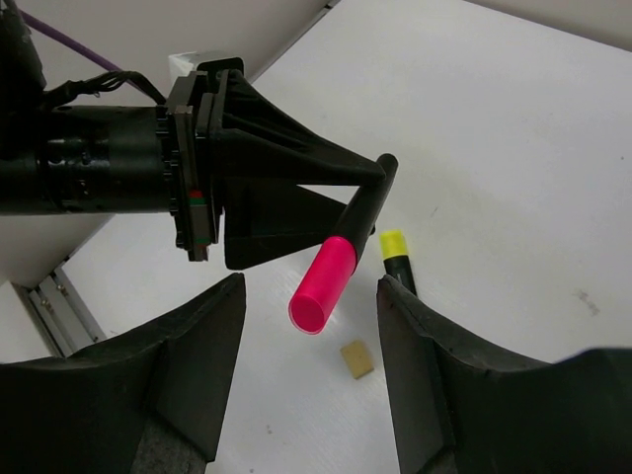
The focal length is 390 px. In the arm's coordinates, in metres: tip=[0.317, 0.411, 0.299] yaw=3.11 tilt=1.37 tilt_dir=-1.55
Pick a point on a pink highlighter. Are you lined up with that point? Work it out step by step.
Pink highlighter: pixel (323, 283)
Going straight down, the gripper lands at: (309, 283)
Gap right in the picture ≈ 0.006 m
Gap up in the picture ≈ -0.002 m
Picture right, in the arm's axes = (cos(yaw), sin(yaw)) = (cos(3.11), sin(3.11)) = (-1.000, 0.032)
Picture up, in the arm's axes = (-sin(yaw), cos(yaw)) = (-0.032, -1.000)
Move = gap right × picture right + gap up × picture up = 0.006 × (-1.000, 0.032) + (-0.002) × (-0.032, -1.000) = (-0.006, 0.002) m
New position = tip + move = (0.317, 0.411) + (-0.006, 0.002) = (0.311, 0.413) m
Length of the move = √((-0.006)² + 0.002²) = 0.006 m
Lined up (within 0.02 m)? 0.006 < 0.02, so yes
